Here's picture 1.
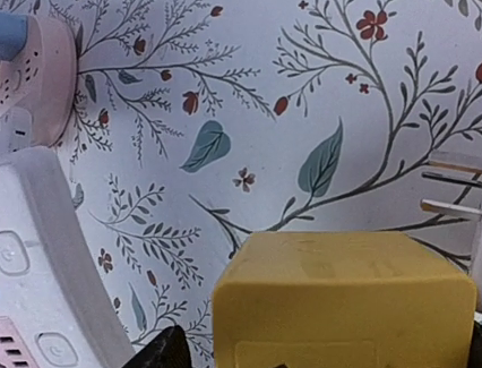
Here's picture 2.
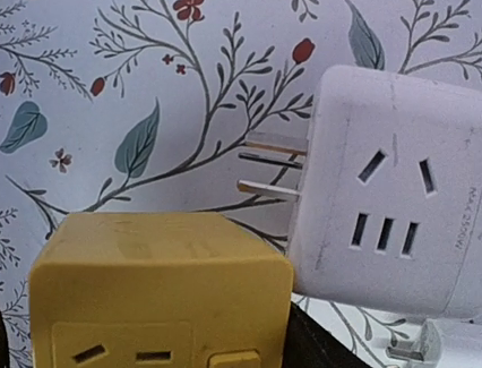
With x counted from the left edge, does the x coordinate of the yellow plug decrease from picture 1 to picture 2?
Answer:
Yes
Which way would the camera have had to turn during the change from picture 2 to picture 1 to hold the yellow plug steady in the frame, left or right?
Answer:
Right
